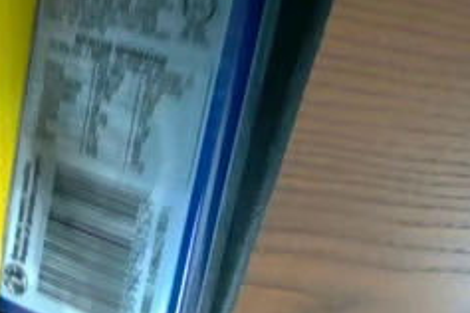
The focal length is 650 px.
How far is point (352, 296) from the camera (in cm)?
24.3
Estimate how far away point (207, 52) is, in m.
0.099
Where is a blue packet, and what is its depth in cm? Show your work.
Location: (151, 181)
Edge pixels: (23, 121), (239, 167)
Span in pixels = √((239 − 23)² + (167 − 121)²) = 221 px
Real span ≈ 4.0 cm
Depth = focal length × real span ÷ span in pixels = 650 × 4.0 ÷ 221 = 11.8 cm
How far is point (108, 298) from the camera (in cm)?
11.4
